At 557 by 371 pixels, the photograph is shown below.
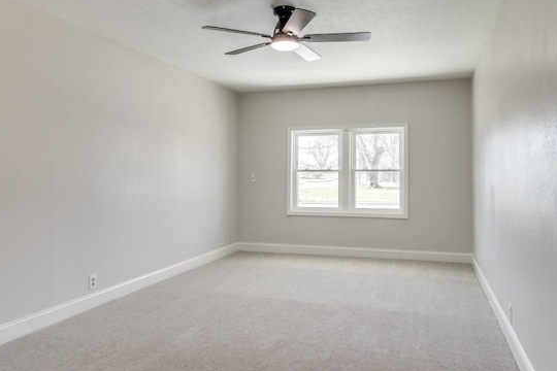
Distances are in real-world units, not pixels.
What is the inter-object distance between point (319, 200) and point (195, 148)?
2224 millimetres

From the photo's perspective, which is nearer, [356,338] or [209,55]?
[356,338]

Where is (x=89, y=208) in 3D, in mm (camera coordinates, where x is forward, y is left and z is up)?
(3955, 1804, -221)

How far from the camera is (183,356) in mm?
2846

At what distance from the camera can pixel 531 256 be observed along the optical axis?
91.6 inches

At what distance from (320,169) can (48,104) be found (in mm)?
4208

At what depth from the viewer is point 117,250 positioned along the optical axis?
4.33 meters

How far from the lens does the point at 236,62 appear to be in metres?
5.09

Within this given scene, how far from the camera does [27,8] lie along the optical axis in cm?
337

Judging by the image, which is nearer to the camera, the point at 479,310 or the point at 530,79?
the point at 530,79

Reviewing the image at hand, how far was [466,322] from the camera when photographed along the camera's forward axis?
3485 millimetres

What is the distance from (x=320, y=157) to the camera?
6.79 meters

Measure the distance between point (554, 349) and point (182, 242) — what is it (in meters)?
4.40

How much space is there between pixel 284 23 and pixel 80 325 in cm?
304

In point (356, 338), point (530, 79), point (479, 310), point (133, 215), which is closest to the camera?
point (530, 79)

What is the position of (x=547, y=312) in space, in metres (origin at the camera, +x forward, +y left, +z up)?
(2.03, -1.35, -0.64)

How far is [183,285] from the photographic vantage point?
4.71 metres

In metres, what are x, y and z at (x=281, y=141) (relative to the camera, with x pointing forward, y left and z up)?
(6.84, -0.05, 0.73)

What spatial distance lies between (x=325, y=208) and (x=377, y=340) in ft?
12.1

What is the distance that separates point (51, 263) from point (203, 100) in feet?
10.5

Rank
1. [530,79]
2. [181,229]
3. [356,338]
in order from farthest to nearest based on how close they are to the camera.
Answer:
[181,229] > [356,338] > [530,79]

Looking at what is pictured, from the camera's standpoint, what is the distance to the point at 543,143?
6.82 ft
